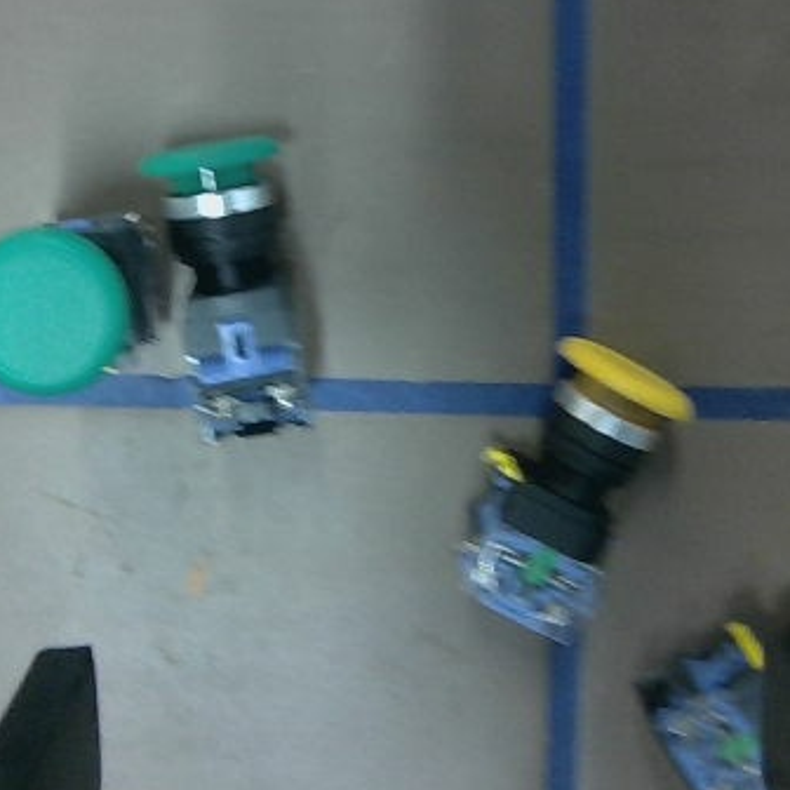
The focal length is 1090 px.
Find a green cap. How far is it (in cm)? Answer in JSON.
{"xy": [43, 295], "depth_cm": 24.6}
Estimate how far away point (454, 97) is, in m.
0.316
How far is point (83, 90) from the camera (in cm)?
31.7
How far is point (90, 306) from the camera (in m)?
0.246
